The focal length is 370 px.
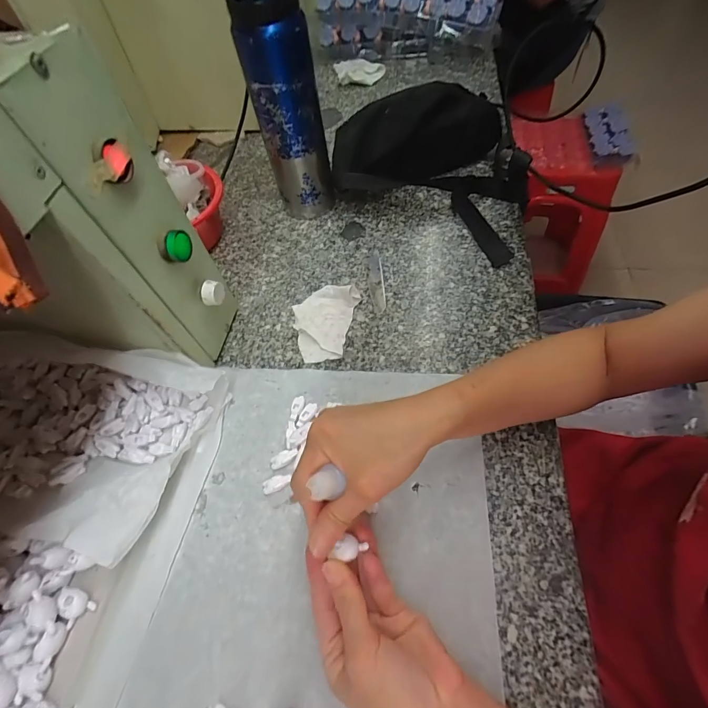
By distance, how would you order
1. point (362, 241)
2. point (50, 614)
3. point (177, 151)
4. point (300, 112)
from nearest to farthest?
1. point (50, 614)
2. point (300, 112)
3. point (362, 241)
4. point (177, 151)

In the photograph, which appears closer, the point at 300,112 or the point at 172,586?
the point at 172,586

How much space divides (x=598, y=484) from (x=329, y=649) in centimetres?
33.2

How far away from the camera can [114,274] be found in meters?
0.279

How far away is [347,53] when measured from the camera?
833mm

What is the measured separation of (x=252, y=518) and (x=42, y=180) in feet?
0.969

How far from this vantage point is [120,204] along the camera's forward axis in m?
0.276

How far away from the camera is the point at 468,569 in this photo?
0.301m

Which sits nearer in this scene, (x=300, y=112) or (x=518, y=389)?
(x=518, y=389)

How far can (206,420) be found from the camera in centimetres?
38.3

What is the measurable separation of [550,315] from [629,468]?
2.485ft

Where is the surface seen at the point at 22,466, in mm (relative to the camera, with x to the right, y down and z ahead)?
(-307, 105, 342)

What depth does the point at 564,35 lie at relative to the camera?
104.3 centimetres

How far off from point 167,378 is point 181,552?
15.7 centimetres

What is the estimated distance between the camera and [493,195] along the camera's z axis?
53.6cm

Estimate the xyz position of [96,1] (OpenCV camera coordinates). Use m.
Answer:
(-0.388, -0.531, 0.556)

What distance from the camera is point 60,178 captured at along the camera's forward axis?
0.230m

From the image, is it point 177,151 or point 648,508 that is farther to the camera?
point 177,151

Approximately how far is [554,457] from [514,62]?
1156 millimetres

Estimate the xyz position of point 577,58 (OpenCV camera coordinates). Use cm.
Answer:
(68.9, -90.9, 113.6)

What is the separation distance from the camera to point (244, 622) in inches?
11.67

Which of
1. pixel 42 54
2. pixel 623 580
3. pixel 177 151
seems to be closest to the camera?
pixel 42 54

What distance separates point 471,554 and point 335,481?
0.512ft
